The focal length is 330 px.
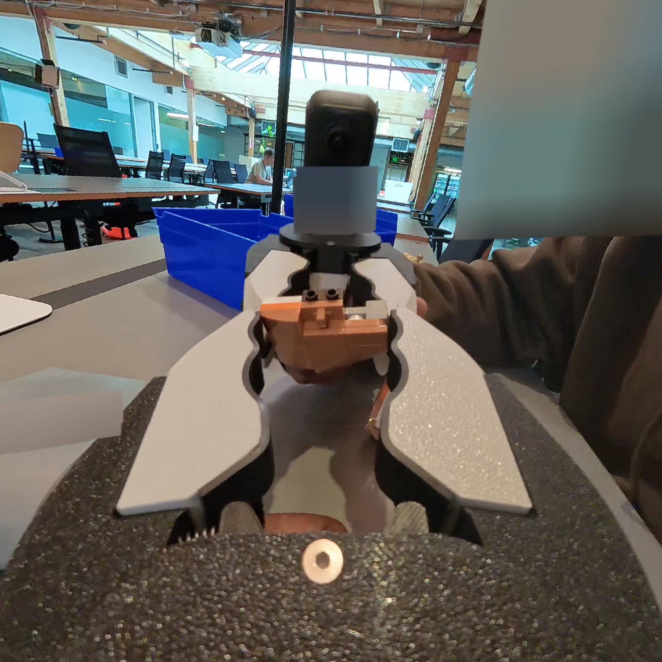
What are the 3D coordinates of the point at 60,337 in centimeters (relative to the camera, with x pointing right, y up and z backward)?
(-27.1, -0.7, -32.9)

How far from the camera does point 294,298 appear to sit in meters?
0.128

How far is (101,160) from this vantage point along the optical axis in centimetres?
275.8

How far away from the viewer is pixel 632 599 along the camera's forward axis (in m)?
0.049

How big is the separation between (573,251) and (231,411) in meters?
0.383

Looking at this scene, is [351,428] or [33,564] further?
[351,428]

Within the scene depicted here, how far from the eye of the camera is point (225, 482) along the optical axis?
65 mm

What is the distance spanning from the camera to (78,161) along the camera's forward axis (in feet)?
8.459

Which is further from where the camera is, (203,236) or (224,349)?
(203,236)

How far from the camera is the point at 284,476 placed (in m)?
0.217

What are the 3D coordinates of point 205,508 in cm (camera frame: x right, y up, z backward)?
(-2.4, -3.4, -6.3)

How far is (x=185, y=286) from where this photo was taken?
1.662ft

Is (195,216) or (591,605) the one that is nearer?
(591,605)

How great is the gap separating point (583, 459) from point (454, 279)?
202mm

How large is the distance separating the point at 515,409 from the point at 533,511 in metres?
0.026

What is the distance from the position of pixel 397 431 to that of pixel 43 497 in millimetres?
156

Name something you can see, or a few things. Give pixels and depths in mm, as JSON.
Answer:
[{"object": "brown lego assembly", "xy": [326, 339], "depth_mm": 126}, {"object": "table", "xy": [110, 325], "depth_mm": 367}]

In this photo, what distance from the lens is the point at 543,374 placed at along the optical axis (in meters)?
0.401
